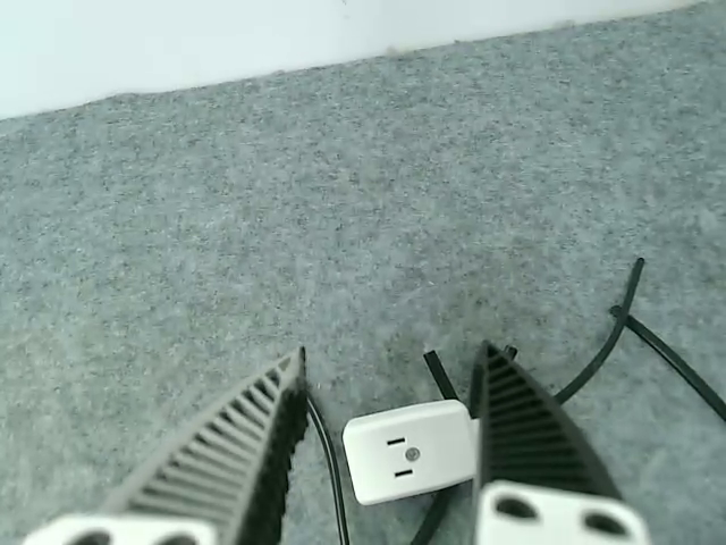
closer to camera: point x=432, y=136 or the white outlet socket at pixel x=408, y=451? The white outlet socket at pixel x=408, y=451.
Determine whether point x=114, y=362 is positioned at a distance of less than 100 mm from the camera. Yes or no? No.
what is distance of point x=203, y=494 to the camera Around 81 mm.
